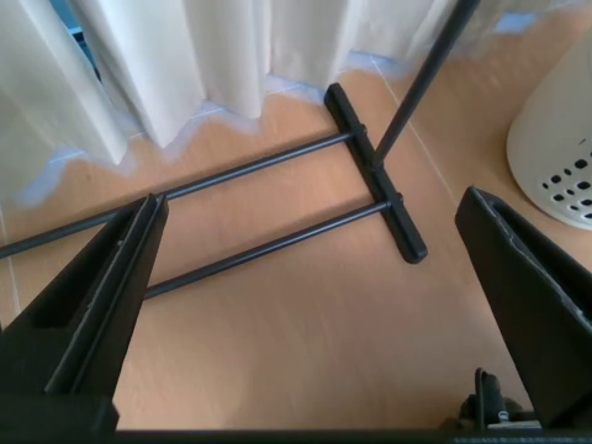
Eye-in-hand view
[request] How far is the spot at [41, 264] from where the picture was taken? A rough figure will do.
[reply] The camera's distance to the spot at [41, 264] comes out to 71 cm.
[request] Where along the depth axis is the spot at [581, 58], counting from the camera? A rough figure will do.
[reply] Along the camera's viewing axis, the spot at [581, 58] is 62 cm out.
[request] How long would a straight line from the spot at [411, 128] to the spot at [386, 413] be? A rough figure will do.
[reply] Measured in 3D, the distance from the spot at [411, 128] to the spot at [386, 413] is 57 cm.
